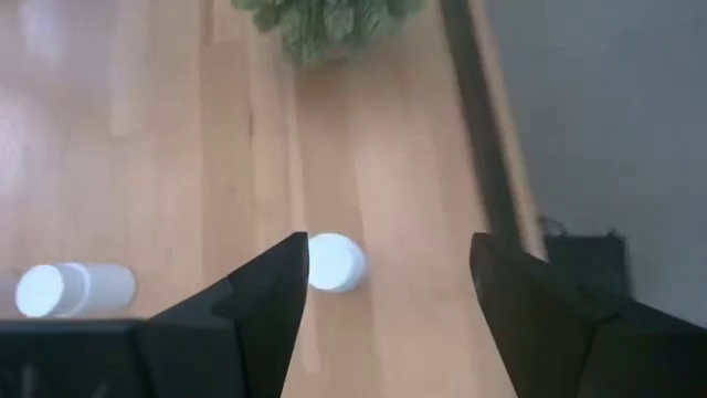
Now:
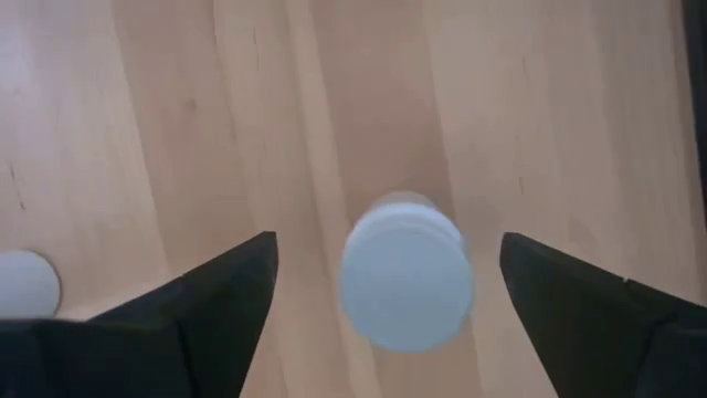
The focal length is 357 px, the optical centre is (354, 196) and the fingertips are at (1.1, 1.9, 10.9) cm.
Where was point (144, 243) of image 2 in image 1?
[192, 265]
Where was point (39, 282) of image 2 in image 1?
[127, 282]
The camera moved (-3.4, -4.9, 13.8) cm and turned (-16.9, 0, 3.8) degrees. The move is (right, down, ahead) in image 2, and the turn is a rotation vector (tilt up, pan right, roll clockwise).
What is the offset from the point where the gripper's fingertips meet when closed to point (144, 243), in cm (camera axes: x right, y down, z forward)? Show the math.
Same point in image 1: (192, 265)
Lens distortion: small
With the camera's turn undone = (192, 265) rotated by (16.9, 0, -3.8) degrees = (196, 169)
Disparity in y = 169 - 243 = -74 px
Pixels from centre = 169 - 196 = -27 px
Depth = (focal length * move down - pixels from centre * move ahead) / disparity = (357 * (-4.9) - (-27) * 13.8) / (-74) = (-1749.3 - (-372.6)) / (-74) = -1376.7 / (-74) = 18.6 cm
Right of the camera ~ -11.1 cm
Down from the camera ~ 2.5 cm
Offset = (right, down, depth) - fingertips = (-11.1, 2.5, 18.6) - (1.1, 1.9, 10.9) = (-12.2, 0.6, 7.7) cm
Between the fingers? no
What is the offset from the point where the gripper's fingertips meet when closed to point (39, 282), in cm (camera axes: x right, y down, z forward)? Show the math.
Same point in image 1: (127, 282)
Lens distortion: small
With the camera's turn undone = (127, 282) rotated by (16.9, 0, -3.8) degrees = (137, 189)
Disparity in x = 137 - 39 = 98 px
Pixels from centre = 137 - 354 = -217 px
Depth = (focal length * move right - pixels from centre * move ahead) / disparity = (357 * (-3.4) - (-217) * 13.8) / 98 = (-1213.8 - (-2994.6)) / 98 = 1780.8 / 98 = 18.2 cm
Right of the camera ~ -16.3 cm
Down from the camera ~ 4.4 cm
Offset = (right, down, depth) - fingertips = (-16.3, 4.4, 18.2) - (1.1, 1.9, 10.9) = (-17.4, 2.5, 7.3) cm
Between the fingers? no
